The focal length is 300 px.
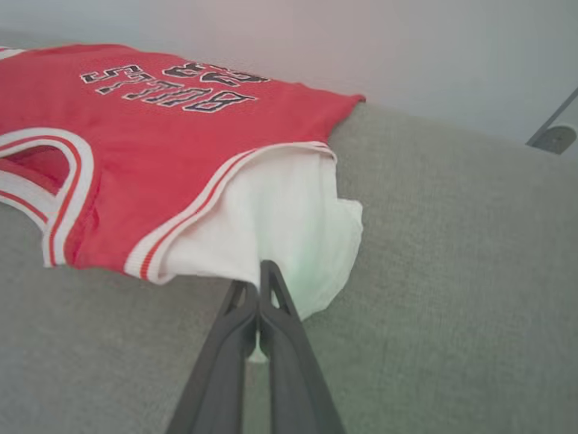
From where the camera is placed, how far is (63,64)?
257 mm

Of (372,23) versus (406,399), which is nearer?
(406,399)

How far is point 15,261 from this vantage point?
17.6 centimetres

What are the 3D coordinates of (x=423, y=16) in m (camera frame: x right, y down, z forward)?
(0.154, -0.230, 0.354)

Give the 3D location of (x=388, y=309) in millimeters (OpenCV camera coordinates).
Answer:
(59, 56, 187)

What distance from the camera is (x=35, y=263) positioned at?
0.580ft

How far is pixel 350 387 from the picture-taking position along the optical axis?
0.164 metres

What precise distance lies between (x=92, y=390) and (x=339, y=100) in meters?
0.286

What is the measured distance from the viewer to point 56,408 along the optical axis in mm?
144

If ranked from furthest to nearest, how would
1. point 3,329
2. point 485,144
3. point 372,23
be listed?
point 372,23 > point 485,144 > point 3,329

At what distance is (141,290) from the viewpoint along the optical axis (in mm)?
175

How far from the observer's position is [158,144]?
20.6 cm

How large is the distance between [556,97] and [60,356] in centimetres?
56.5

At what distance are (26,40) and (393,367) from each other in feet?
1.767

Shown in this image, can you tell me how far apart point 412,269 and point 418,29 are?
0.315 meters

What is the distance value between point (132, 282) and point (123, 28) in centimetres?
49.8

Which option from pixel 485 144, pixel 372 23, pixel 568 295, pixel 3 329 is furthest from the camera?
pixel 372 23

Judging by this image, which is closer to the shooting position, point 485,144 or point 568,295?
point 568,295

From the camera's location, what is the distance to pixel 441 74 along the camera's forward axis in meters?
0.404

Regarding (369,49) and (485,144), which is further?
(369,49)

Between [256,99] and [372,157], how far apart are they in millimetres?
112

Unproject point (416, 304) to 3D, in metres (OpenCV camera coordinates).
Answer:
(0.077, 0.053, 0.191)

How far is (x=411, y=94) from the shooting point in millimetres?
438
